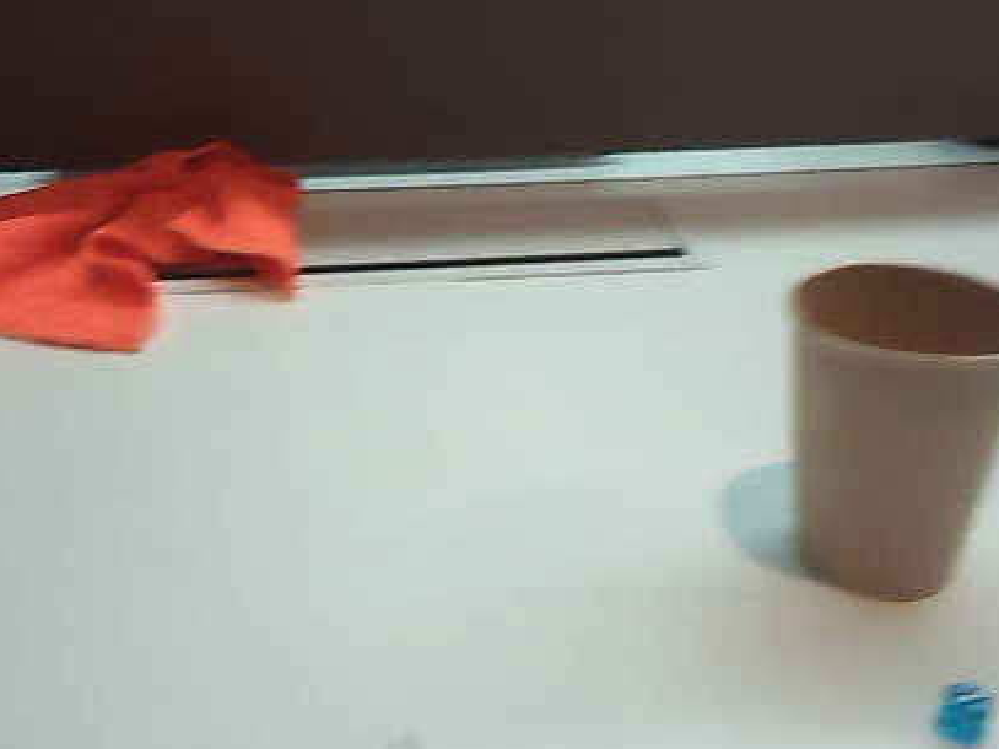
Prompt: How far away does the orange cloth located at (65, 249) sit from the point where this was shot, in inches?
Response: Approx. 22.8 in

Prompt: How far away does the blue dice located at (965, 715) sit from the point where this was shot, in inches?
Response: Approx. 12.0 in

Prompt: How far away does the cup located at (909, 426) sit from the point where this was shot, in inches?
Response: Approx. 12.7 in

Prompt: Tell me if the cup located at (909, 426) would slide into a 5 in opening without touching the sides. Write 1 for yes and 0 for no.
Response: 1

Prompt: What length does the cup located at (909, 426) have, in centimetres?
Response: Approx. 10.9 cm

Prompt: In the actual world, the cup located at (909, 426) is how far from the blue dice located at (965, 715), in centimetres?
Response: Approx. 8.0 cm

